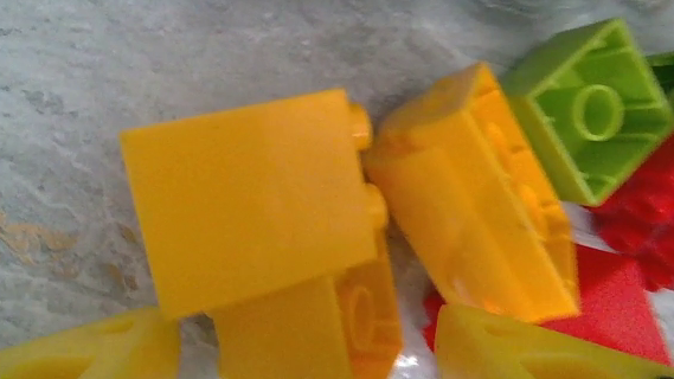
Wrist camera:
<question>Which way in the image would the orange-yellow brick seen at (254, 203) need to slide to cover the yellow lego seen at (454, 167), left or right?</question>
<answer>Right</answer>
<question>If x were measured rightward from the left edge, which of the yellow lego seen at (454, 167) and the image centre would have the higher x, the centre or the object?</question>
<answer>The object</answer>
